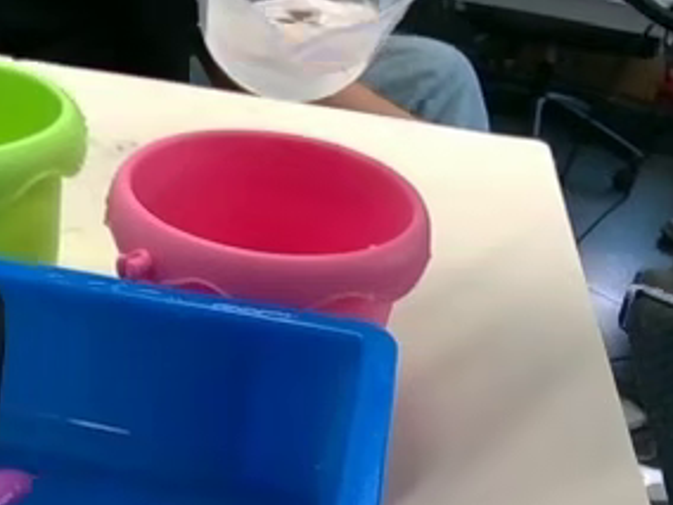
Seen from the camera, point column 477, row 489 lies at a depth of 34.4 cm.
Point column 316, row 195 is at a depth of 37.7 cm.
In camera coordinates, point column 349, row 439 has a depth of 22.7 cm.
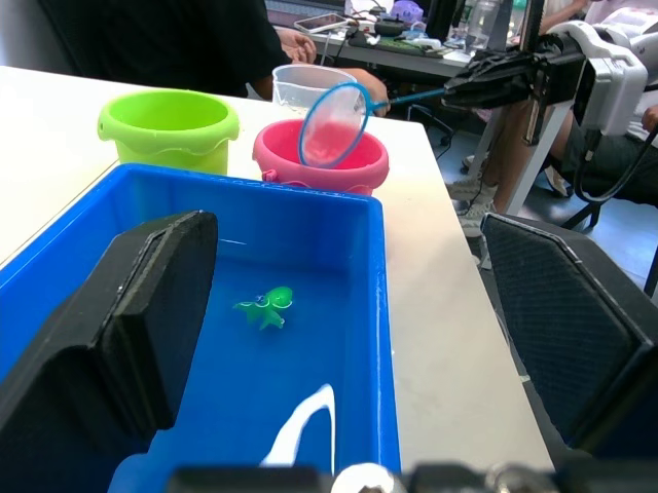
Seen from the camera, point column 98, row 287 lies at a depth of 6.0 cm.
Point column 243, row 422 is at a depth of 21.4 cm.
In camera coordinates, point column 599, row 134 has a depth of 32.3 cm.
